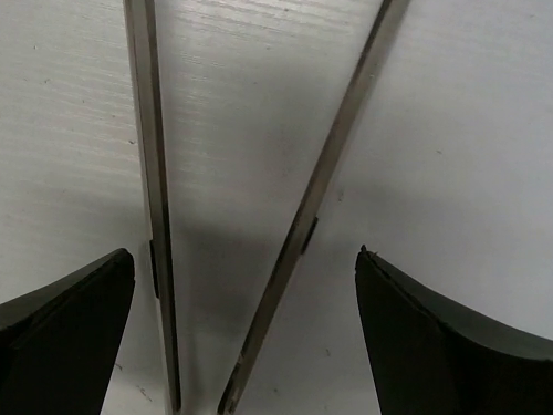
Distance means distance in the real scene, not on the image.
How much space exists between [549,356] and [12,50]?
0.506 ft

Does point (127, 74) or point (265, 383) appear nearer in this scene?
point (127, 74)

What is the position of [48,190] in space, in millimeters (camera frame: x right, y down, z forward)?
(-78, -6, 145)

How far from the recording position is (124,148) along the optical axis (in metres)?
0.142

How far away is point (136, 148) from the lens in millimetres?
142

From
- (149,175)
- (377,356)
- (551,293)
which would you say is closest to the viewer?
(377,356)

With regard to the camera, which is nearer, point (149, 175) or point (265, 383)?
point (149, 175)

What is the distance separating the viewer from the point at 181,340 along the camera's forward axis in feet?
0.554

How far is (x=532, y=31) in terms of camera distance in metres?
0.135

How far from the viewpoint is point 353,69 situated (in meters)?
0.136

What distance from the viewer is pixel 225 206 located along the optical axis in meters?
0.150

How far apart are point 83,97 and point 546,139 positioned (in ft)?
0.499

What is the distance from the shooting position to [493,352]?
0.066 m

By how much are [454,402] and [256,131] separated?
0.096m

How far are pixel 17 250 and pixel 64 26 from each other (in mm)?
80

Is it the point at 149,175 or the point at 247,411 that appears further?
the point at 247,411

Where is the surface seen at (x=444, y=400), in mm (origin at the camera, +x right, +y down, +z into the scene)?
(31, 35, 79)

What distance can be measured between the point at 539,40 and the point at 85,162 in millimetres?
150

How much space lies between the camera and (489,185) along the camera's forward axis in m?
0.150

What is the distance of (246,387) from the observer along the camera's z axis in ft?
0.585

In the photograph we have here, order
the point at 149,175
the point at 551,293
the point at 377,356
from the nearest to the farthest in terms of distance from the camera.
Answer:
the point at 377,356
the point at 149,175
the point at 551,293

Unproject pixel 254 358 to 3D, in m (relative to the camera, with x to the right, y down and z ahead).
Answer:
(-0.009, 0.060, 0.173)
